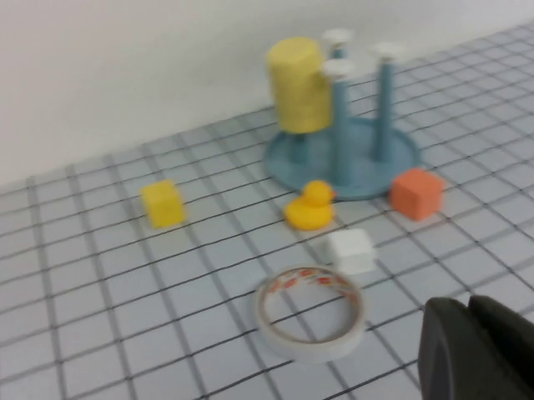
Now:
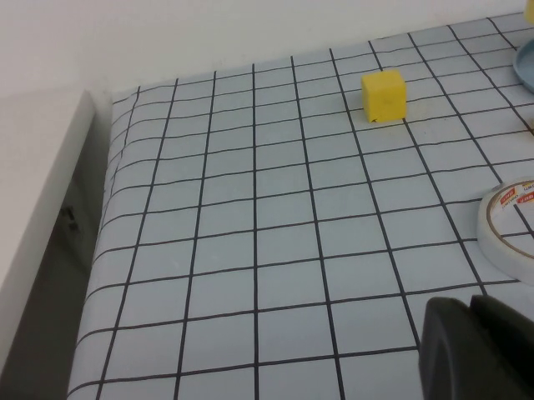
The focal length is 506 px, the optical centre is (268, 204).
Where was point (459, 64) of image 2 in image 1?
[223, 162]
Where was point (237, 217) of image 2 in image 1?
[35, 355]
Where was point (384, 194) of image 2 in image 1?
[177, 300]
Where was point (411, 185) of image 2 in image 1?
[199, 286]
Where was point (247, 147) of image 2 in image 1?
[35, 272]
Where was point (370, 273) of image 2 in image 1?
[174, 384]
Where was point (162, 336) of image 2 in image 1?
out of view
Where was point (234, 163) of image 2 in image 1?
[24, 293]
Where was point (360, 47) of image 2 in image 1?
[137, 151]
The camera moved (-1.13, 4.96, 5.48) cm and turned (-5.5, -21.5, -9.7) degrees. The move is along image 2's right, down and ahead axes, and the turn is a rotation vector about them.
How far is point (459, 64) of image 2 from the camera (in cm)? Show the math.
Same point in image 1: (223, 162)
Lens distortion: small
Without the rotation = (223, 162) rotated by (5.5, 21.5, 9.7) degrees = (430, 119)
Parallax in y = 119 - 64 = 55 px
Pixels from centre = 119 - 204 = -85 px
Depth = (focal length * move down - pixels from centre * move ahead) / parallax = (506 * 4.96 - (-85) * 5.48) / 55 = (2509.76 - (-465.8)) / 55 = 2975.56 / 55 = 54.1 cm
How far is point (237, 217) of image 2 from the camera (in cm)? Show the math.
Same point in image 1: (35, 355)
Lens distortion: small
Without the rotation = (35, 355) rotated by (5.5, 21.5, 9.7) degrees = (226, 270)
Parallax in y = 270 - 217 = 53 px
Pixels from centre = 270 - 204 = 66 px
Depth = (focal length * move down - pixels from centre * move ahead) / parallax = (506 * 4.96 - 66 * 5.48) / 53 = (2509.76 - 361.68) / 53 = 2148.08 / 53 = 40.5 cm
